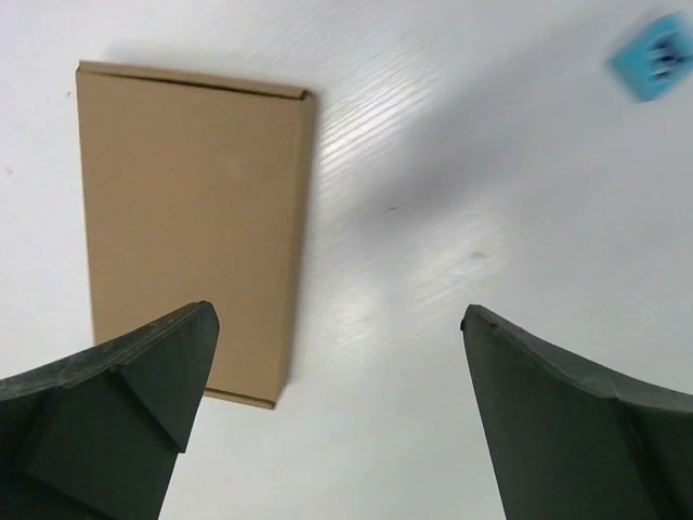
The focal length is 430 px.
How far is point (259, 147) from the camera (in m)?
0.23
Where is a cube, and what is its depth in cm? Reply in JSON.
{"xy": [655, 56], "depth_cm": 20.4}
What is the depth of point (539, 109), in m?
0.23
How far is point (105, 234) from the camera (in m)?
0.27
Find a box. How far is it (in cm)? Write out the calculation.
Pixel: (188, 216)
Edges: (85, 224), (301, 247)
Apparent span = sqrt((301 - 85)^2 + (247 - 224)^2) = 217 px
Real span: about 13.7 cm
Depth = focal length * real span / apparent span = 430 * 13.7 / 217 = 27.1 cm
